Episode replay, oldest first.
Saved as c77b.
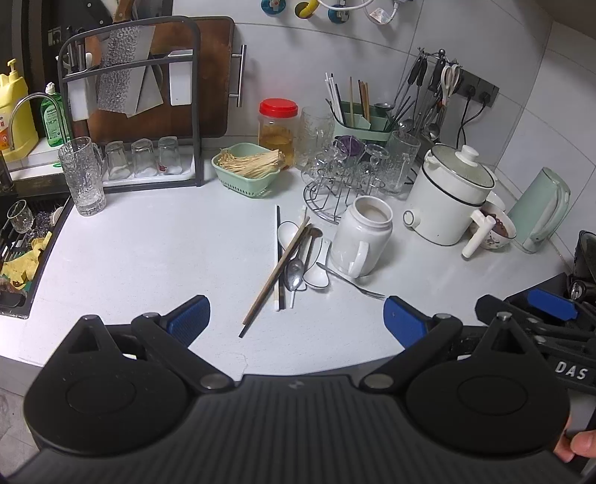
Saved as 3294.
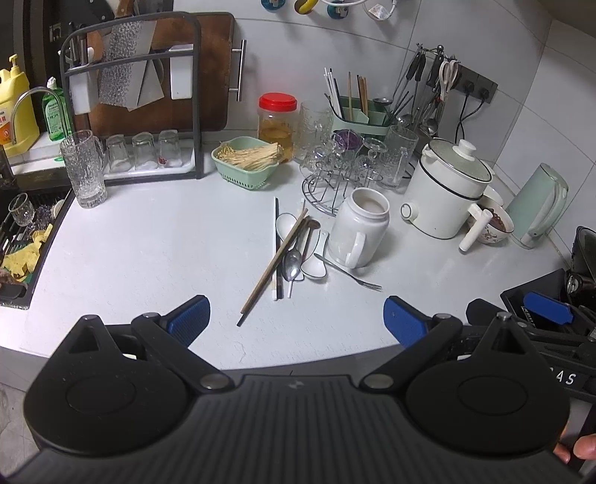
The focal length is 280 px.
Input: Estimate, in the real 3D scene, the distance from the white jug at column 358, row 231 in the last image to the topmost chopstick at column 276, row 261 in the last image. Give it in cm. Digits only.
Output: 14.1
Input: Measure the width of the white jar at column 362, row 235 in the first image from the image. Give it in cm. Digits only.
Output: 8.4
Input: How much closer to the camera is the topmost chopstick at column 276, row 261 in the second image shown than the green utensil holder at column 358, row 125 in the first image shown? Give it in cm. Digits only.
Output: 21.0
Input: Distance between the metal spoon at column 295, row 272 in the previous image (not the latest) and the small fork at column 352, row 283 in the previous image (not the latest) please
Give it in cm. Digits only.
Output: 9.9
